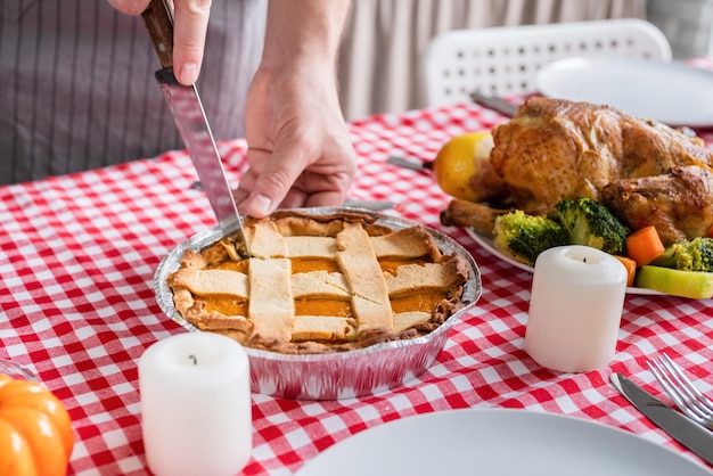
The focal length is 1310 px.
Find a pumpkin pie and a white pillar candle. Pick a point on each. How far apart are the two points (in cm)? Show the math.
Pumpkin pie: pixel (320, 282), depth ≈ 89.7 cm
White pillar candle: pixel (575, 309), depth ≈ 85.1 cm
Gap across the image ≈ 16.8 cm
Depth gap = 89.7 − 85.1 = 4.6 cm
Distance = √(gap across the image² + depth gap²) = √(16.8² + 4.6²) = 17.4 cm
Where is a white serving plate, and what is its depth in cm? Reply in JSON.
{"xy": [523, 265], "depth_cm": 96.2}
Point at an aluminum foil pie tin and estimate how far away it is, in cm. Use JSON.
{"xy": [334, 364], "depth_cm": 81.2}
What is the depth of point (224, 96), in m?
1.358
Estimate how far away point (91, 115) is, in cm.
130.3
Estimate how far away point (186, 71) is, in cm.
91.4
